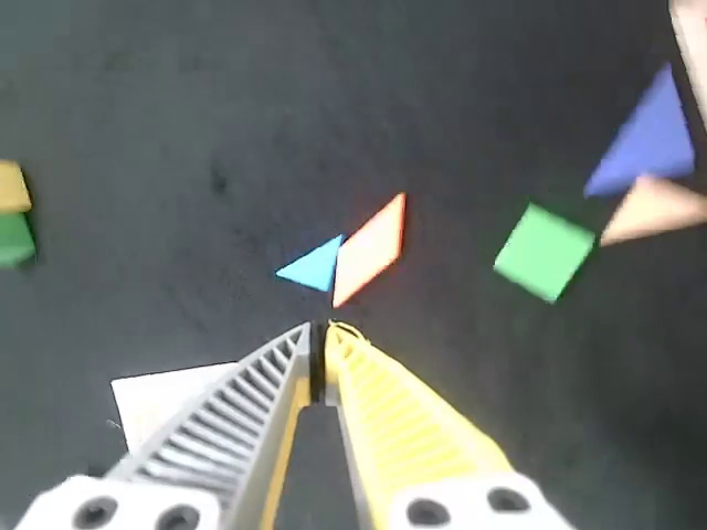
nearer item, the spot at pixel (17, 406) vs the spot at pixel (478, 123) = The spot at pixel (478, 123).
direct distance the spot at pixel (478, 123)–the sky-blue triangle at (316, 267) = 0.117 m.
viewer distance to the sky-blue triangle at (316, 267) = 0.288 m.
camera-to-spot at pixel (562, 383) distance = 0.257 m.
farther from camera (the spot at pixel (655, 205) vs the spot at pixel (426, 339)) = The spot at pixel (426, 339).
